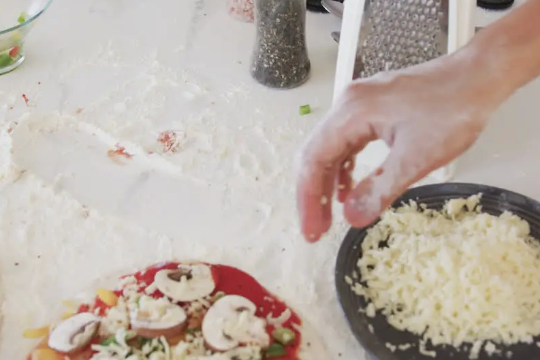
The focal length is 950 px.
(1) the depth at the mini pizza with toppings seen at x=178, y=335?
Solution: 65.8 centimetres
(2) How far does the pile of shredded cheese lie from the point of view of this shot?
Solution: 66.1 centimetres
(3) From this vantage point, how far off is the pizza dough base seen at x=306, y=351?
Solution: 66.2 centimetres
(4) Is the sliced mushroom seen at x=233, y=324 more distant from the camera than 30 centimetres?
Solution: Yes
